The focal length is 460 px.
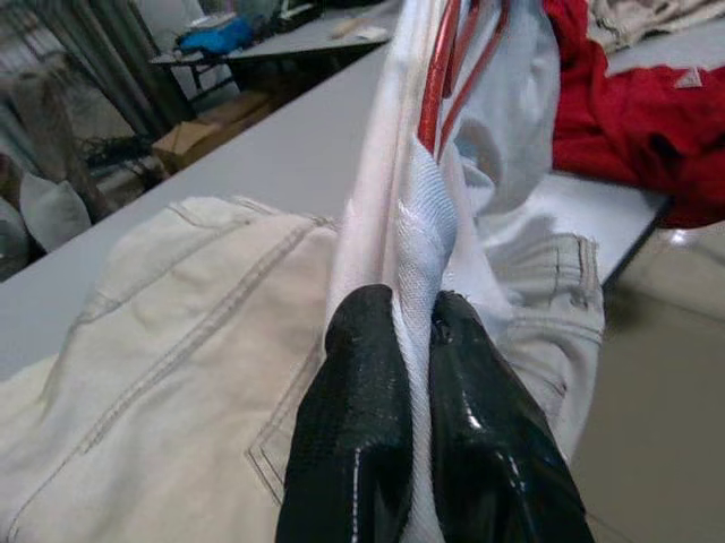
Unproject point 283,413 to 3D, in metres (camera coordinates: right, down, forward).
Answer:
(-0.043, 0.077, 0.247)

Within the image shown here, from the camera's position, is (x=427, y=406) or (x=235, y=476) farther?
(x=235, y=476)

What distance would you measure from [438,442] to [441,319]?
0.02 meters

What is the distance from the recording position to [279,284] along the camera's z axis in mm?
324

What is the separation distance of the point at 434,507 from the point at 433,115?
79 mm

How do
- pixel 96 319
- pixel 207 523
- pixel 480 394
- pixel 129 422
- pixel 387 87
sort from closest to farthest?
1. pixel 480 394
2. pixel 387 87
3. pixel 207 523
4. pixel 129 422
5. pixel 96 319

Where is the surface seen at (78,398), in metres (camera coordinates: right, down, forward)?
(-0.172, 0.077, 0.276)

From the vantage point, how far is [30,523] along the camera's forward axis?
0.720 feet

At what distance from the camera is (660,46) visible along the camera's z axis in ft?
1.92

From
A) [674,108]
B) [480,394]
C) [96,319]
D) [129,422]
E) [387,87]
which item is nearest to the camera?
[480,394]

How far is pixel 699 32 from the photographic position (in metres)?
0.58

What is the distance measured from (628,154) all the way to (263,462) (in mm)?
395

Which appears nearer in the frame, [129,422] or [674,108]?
[129,422]

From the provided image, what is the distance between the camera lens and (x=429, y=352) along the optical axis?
0.07 m

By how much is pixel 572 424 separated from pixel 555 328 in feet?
0.20

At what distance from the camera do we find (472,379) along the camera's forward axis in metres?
0.06

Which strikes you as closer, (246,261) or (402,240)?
(402,240)

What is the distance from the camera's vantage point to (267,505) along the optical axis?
0.21 metres

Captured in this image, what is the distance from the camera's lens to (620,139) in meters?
0.42

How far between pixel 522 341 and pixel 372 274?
0.22 meters

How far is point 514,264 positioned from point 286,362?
17.2 cm

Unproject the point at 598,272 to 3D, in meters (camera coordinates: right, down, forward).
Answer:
(0.174, 0.000, 0.334)

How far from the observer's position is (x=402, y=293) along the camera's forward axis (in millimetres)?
76
